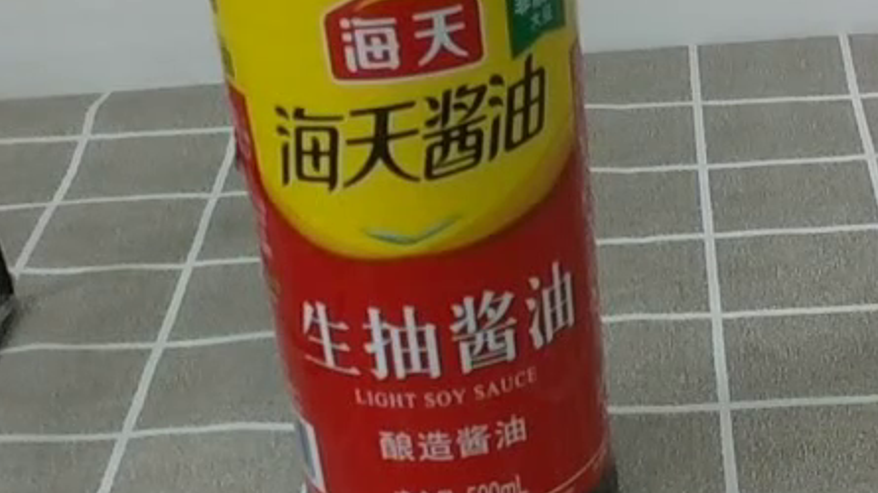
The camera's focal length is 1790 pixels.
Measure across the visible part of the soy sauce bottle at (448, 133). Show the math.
Actual size ~ 5.9 cm
Opposite edges: (238, 150), (582, 123)
Size in pixels = sqrt((582 - 238)**2 + (150 - 123)**2) = 345 px
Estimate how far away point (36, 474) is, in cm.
45.3
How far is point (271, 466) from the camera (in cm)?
44.4
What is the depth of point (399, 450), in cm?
33.3
